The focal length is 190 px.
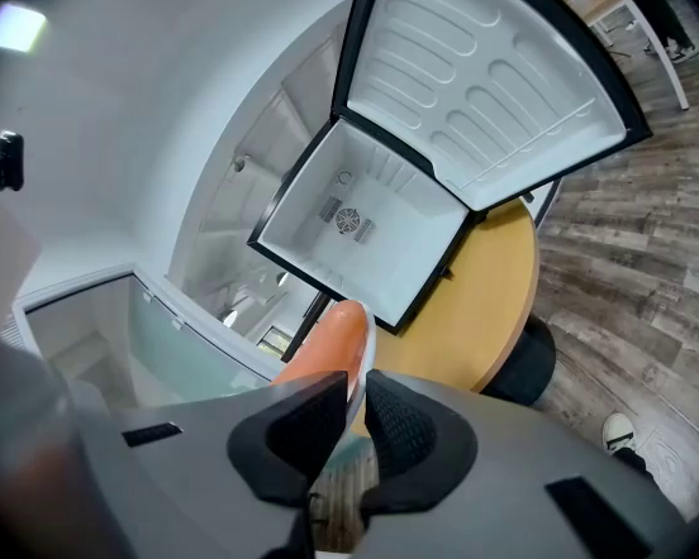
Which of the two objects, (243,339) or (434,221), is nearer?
(434,221)

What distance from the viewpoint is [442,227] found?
1.743 feet

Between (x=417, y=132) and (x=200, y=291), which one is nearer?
(x=417, y=132)

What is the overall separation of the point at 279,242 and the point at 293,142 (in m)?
3.722

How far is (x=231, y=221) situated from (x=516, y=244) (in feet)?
12.871

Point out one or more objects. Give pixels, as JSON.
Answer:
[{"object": "sausage", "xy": [324, 344]}]

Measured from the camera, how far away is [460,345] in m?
0.312

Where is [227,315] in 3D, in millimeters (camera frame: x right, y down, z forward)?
(-2752, 816, 3907)

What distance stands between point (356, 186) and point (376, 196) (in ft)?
0.264

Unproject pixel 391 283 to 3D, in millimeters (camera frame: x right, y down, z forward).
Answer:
(149, 16, 660)

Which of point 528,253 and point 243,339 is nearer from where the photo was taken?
point 528,253

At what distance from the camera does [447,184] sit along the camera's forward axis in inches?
13.85

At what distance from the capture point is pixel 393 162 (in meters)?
0.456

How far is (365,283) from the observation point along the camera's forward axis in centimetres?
69.3

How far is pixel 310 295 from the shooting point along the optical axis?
4.491 metres

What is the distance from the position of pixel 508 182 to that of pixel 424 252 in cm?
30.4

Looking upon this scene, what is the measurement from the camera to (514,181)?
0.872 feet

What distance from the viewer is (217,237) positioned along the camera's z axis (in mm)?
3118
